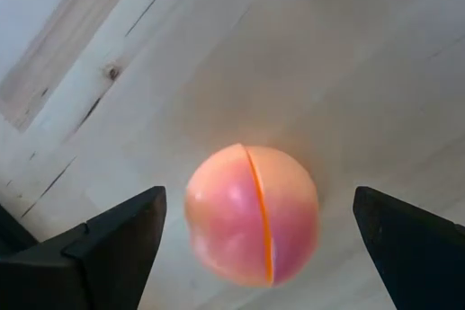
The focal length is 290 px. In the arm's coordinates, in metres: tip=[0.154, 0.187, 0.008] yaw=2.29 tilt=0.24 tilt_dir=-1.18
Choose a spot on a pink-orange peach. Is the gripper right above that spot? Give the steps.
Pink-orange peach: at (252, 214)
Where the gripper would land: (267, 202)
Gap right in the picture ≈ -0.003 m
Gap up in the picture ≈ 0.003 m
Picture right, in the arm's axes = (cos(yaw), sin(yaw)) = (cos(2.29), sin(2.29)) = (-0.659, 0.752)
Picture up, in the arm's axes = (-sin(yaw), cos(yaw)) = (-0.752, -0.659)
Move = gap right × picture right + gap up × picture up = -0.003 × (-0.659, 0.752) + 0.003 × (-0.752, -0.659) = (0.000, -0.004) m
New position = tip + move = (0.154, 0.187) + (0.000, -0.004) = (0.154, 0.183) m
Distance to move = √(0.000² + (-0.004)²) = 0.004 m
Lined up (within 0.02 m)? 0.004 < 0.02, so yes
